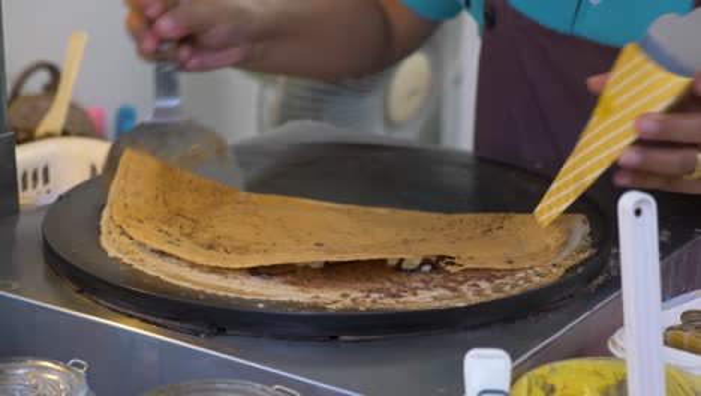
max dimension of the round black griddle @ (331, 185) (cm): 41.9
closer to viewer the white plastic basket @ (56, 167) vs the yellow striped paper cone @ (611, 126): yellow striped paper cone
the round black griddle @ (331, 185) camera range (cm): 120.8
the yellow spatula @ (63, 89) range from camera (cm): 145.2
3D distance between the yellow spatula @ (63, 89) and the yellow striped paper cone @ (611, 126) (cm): 62.7
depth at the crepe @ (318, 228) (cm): 108.6
